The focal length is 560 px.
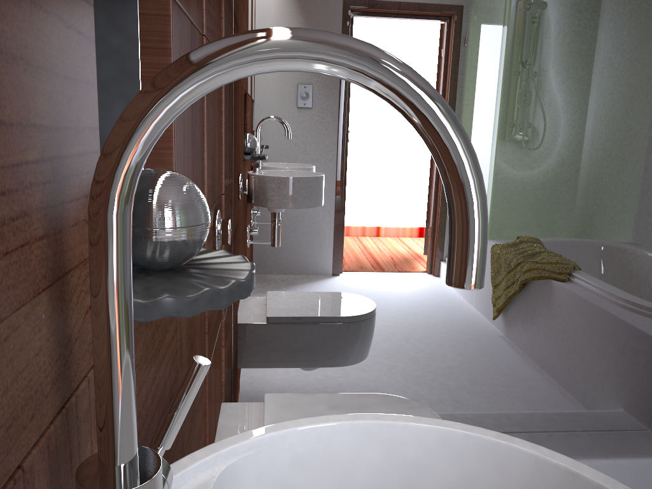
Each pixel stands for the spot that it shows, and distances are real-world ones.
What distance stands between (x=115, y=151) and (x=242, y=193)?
4.68ft

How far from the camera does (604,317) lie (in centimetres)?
185

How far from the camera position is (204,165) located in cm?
103

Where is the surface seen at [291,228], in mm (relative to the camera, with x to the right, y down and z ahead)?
(-102, -49, 1694)

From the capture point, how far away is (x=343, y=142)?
1.66 metres

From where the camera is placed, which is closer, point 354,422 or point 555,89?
point 354,422

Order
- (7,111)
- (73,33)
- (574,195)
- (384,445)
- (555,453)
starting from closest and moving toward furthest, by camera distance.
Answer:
(7,111), (73,33), (555,453), (384,445), (574,195)

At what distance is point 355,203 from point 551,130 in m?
0.63

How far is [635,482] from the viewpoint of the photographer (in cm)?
181

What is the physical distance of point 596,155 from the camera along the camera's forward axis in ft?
5.70

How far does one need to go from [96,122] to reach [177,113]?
0.17 metres

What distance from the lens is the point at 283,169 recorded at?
166 centimetres

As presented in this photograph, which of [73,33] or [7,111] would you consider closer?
[7,111]

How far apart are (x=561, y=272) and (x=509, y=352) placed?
0.31m

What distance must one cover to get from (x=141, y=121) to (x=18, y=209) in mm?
84

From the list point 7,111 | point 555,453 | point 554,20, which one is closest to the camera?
point 7,111

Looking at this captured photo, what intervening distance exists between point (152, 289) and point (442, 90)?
4.41 feet

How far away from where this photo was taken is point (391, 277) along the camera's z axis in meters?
1.76

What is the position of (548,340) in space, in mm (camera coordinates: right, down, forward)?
(731, 317, 1854)

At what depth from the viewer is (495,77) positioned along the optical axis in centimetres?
166

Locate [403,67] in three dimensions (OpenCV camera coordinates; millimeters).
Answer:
(35, -79, 252)

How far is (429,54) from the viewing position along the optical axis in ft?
5.34

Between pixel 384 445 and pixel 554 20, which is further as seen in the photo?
pixel 554 20
